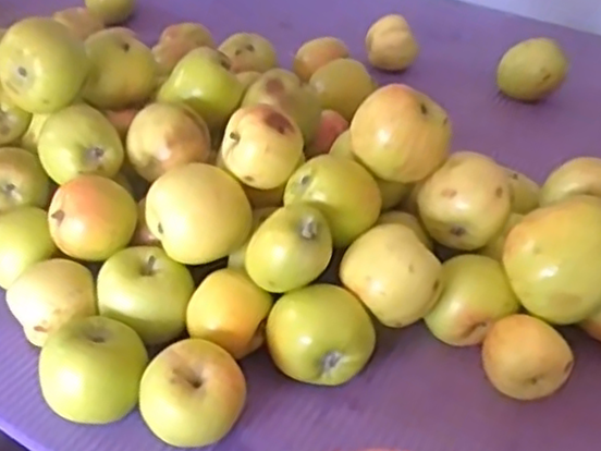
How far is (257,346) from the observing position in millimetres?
488

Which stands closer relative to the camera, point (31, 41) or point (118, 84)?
point (31, 41)

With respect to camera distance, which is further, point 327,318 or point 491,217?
point 491,217

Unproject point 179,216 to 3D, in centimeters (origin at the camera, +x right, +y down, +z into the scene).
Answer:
(-7.9, -0.6, 47.2)

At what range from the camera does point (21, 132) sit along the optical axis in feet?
1.845

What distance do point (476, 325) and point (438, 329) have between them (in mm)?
25

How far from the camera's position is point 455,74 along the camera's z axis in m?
0.840

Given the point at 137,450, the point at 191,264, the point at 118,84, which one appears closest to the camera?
the point at 137,450

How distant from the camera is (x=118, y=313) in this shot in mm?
473

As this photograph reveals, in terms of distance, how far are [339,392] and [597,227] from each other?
188mm

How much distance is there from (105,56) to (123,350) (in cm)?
24.9

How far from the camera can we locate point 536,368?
0.469 meters

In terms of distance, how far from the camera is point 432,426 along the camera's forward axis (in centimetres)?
47.6

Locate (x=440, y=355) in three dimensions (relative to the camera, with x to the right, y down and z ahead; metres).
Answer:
(0.095, 0.090, 0.517)

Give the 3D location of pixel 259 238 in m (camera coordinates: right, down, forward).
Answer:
(-0.027, 0.008, 0.469)

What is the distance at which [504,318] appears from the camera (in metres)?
0.487

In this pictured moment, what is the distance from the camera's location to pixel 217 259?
1.660 ft

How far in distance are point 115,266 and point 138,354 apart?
7.0 cm

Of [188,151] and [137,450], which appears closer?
[137,450]

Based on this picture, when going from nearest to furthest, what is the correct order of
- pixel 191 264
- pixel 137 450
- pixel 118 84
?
pixel 137 450
pixel 191 264
pixel 118 84

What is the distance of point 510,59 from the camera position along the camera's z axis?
2.556 ft

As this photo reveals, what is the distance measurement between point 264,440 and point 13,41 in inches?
12.77

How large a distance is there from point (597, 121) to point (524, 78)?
83 mm
